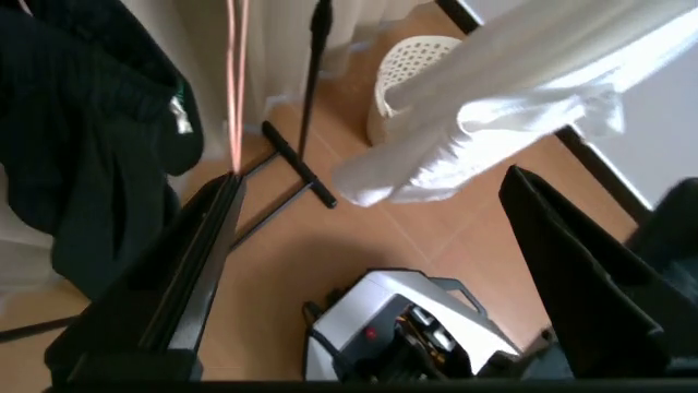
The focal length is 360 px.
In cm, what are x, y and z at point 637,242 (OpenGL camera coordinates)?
(35.0, -5.8, -42.4)

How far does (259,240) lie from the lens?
124.1 centimetres

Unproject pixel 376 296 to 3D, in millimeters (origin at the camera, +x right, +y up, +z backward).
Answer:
(86, -286, -1006)

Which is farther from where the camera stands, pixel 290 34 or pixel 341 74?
pixel 341 74

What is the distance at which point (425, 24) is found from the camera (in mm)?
1564

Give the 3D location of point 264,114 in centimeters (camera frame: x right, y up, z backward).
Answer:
(-30.5, 30.2, -132.7)

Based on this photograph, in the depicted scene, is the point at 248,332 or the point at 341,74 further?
the point at 341,74

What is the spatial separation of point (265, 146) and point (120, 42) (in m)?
0.987

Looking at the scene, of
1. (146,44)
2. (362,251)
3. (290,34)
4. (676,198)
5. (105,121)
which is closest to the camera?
(105,121)

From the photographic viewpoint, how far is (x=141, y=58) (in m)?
0.333

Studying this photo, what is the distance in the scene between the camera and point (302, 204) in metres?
1.294

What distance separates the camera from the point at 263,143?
51.85 inches

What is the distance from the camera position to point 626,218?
4.862 ft

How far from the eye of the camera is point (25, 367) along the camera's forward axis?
1.067 meters

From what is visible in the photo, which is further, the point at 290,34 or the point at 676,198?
the point at 290,34

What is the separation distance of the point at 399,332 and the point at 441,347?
15.4 cm

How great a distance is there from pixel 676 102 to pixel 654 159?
0.817 feet

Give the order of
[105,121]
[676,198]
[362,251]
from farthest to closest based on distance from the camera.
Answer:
1. [362,251]
2. [676,198]
3. [105,121]

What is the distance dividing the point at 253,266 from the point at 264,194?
25.5 cm

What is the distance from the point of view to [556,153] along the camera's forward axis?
1.532m

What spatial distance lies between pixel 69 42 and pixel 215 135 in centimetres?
94.1

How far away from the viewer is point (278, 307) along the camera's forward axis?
1.201m

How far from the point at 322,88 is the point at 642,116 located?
1149 mm
